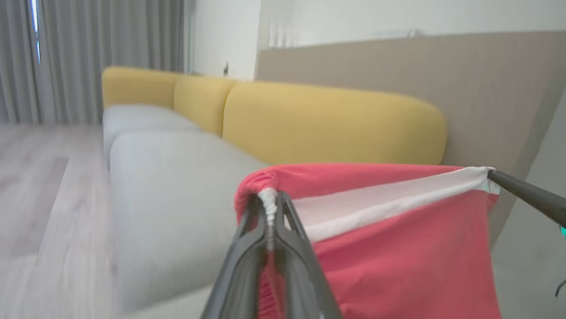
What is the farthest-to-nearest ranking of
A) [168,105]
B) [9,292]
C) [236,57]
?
[168,105] > [236,57] > [9,292]

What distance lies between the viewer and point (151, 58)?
120.16 inches

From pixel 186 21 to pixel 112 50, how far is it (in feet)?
3.05

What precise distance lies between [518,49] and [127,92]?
2.63 metres

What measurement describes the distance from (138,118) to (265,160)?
1037mm

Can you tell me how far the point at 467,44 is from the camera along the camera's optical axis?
2.655ft

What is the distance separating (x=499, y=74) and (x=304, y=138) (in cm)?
60.1

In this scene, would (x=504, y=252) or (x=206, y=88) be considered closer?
(x=504, y=252)

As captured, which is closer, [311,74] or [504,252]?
[504,252]

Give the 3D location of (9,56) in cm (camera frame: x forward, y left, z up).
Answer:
(228.8, 273.1, 104.8)

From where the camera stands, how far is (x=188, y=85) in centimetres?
208.3

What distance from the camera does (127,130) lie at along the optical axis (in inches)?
53.10

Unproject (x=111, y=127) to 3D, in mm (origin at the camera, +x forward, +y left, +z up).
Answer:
(1481, 1054, 202)

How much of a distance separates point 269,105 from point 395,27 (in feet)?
2.50

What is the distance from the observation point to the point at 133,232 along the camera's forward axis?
1.702ft

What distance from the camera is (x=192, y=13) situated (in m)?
2.89

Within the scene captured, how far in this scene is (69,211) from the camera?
1107mm

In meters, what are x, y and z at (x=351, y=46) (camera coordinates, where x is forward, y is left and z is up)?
(1.170, -0.304, 0.503)

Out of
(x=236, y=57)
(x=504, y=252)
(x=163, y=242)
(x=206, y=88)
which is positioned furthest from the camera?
(x=236, y=57)

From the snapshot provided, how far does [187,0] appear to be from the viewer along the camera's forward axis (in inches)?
118.90

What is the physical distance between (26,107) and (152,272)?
3.29 m

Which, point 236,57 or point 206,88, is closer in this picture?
point 206,88

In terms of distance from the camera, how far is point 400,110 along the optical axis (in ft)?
2.35
